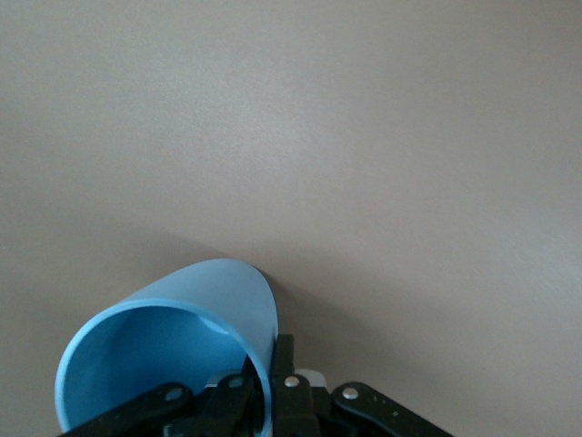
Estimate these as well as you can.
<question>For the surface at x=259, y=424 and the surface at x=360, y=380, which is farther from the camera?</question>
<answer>The surface at x=360, y=380.</answer>
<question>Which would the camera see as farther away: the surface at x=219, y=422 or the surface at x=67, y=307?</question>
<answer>The surface at x=67, y=307.</answer>
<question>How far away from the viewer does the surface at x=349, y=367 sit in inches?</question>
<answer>8.1 inches.</answer>
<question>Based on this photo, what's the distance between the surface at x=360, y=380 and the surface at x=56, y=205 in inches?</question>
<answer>7.9 inches.</answer>
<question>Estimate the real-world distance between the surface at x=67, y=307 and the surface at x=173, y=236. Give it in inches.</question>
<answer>3.0 inches.</answer>
